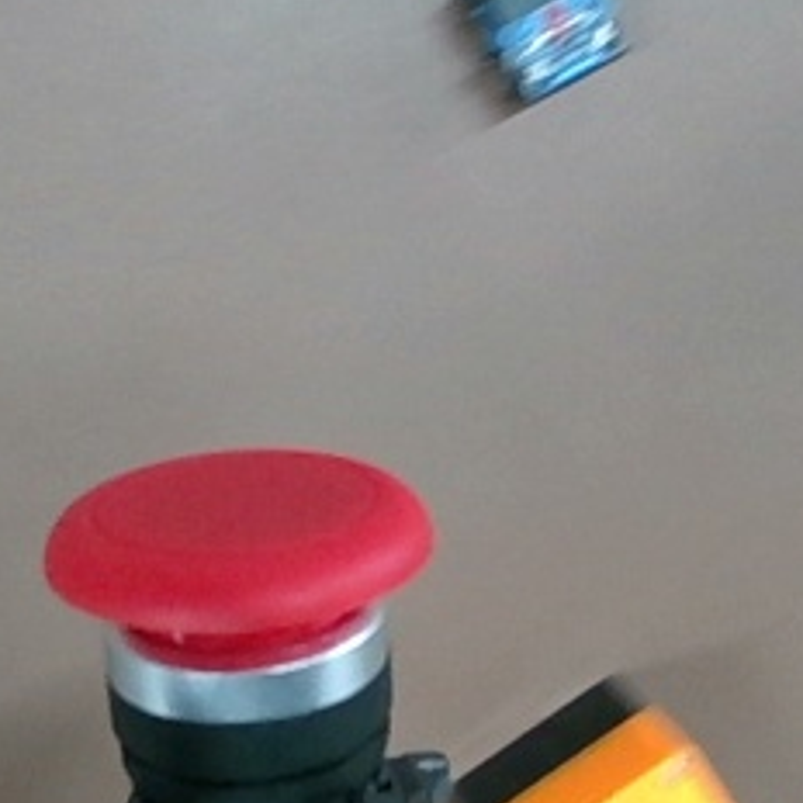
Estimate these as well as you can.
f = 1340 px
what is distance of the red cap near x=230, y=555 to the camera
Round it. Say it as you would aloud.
five inches
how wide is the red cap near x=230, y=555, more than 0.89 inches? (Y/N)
Y
